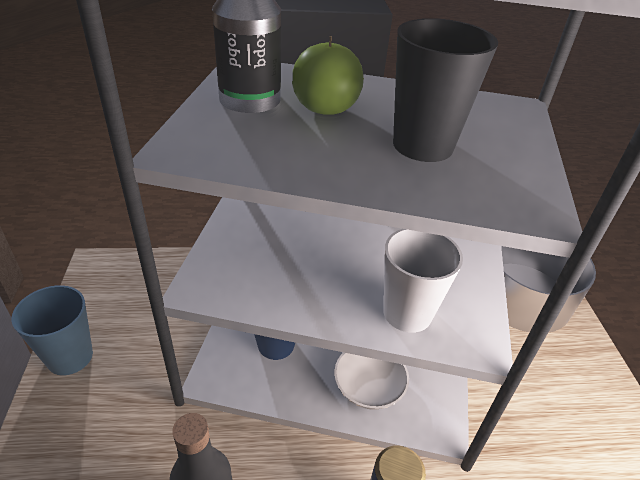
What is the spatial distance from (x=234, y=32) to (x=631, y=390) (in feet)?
2.477

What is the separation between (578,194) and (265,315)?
230.5 cm

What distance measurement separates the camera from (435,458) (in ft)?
2.204

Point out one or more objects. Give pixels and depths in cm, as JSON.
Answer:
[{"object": "cup", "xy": [437, 84], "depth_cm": 42.9}]

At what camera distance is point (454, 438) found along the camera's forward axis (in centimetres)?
68.0

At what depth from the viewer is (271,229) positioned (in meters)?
0.691

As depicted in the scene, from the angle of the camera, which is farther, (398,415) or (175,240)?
(175,240)

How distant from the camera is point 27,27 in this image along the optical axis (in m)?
3.400

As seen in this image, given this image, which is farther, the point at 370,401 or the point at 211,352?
the point at 211,352

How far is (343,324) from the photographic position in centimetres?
57.5

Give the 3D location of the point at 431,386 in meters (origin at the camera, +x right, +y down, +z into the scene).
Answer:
(0.162, 0.212, 0.739)

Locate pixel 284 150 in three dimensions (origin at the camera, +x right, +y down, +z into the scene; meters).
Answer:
(-0.034, -0.086, 0.491)

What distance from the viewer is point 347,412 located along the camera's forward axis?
2.296 ft

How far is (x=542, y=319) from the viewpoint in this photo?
46.5cm

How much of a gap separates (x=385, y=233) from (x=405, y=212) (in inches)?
10.66

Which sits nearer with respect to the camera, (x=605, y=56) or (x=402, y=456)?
(x=402, y=456)

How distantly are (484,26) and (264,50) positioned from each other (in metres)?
4.276

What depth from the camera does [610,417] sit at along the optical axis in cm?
73.5
